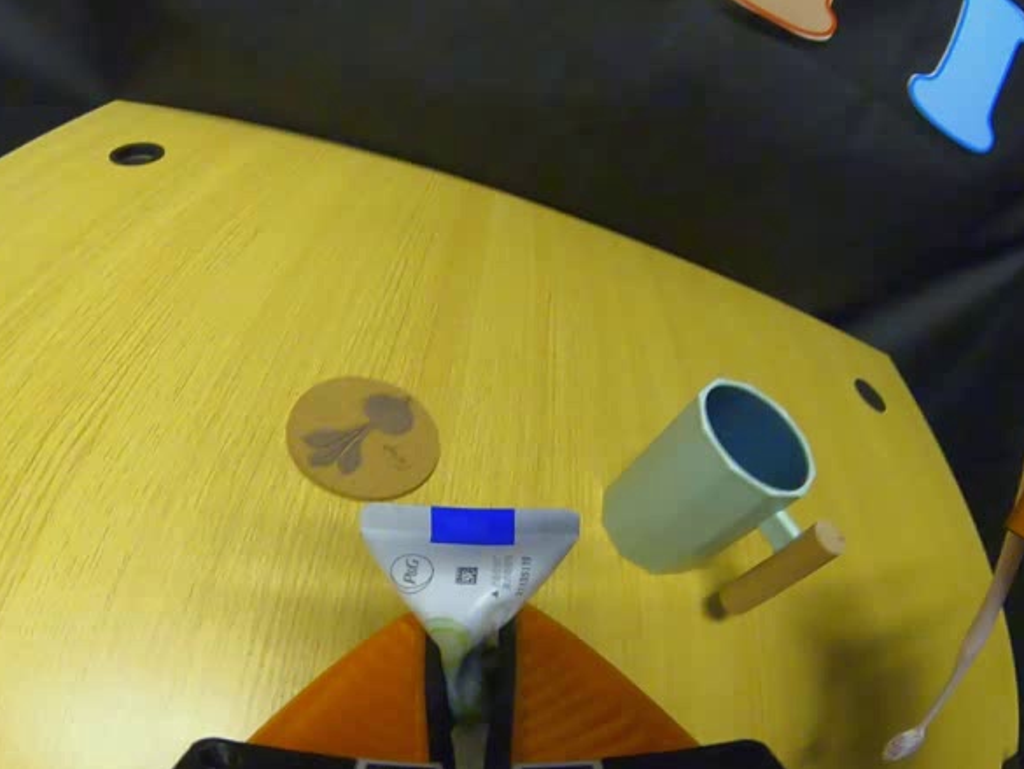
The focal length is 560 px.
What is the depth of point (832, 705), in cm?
23.6
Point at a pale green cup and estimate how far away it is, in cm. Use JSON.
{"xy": [711, 479], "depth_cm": 22.7}
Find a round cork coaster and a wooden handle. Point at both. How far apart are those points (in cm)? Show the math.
Round cork coaster: at (364, 437), depth ~ 28.5 cm
Wooden handle: at (781, 568), depth ~ 22.4 cm
Offset in the image plane ~ 21.2 cm
Depth offset = 28.5 - 22.4 = 6.1 cm
Distance = sqrt(offset in the image plane**2 + depth offset**2) = sqrt(21.2**2 + 6.1**2) = 22.1 cm
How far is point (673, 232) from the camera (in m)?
0.591
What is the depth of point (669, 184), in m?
0.546
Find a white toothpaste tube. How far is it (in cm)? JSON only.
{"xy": [468, 557], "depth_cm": 12.8}
